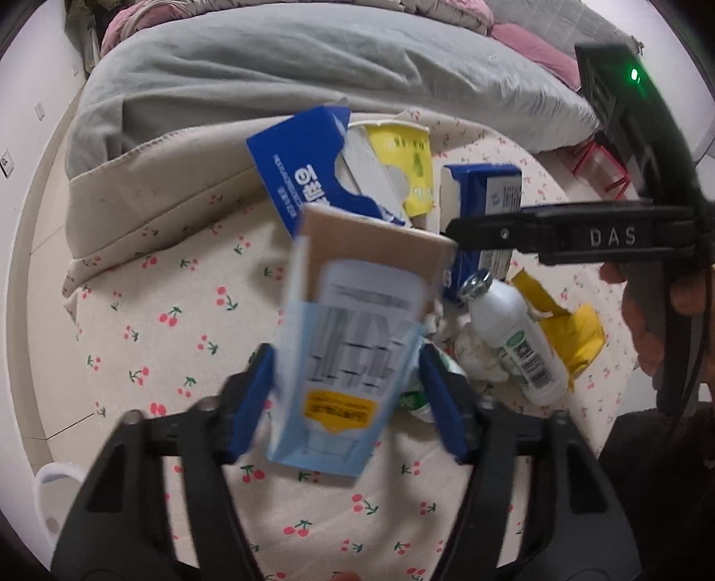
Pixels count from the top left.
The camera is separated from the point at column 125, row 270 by 0.154 meters.
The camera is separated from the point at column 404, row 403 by 0.133 meters.
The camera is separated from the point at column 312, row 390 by 0.097 meters.
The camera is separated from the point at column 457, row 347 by 0.163 meters.
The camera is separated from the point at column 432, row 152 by 0.271 meters.
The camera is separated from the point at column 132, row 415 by 0.061 meters.
